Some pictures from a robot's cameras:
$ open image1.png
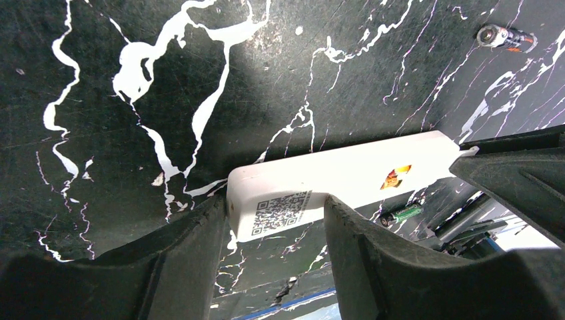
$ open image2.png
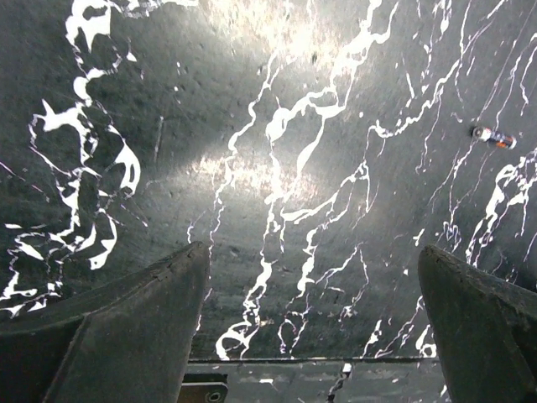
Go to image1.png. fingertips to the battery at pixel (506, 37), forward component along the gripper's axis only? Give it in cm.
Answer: 5.7 centimetres
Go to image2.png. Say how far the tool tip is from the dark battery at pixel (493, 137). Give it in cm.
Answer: 21.0 centimetres
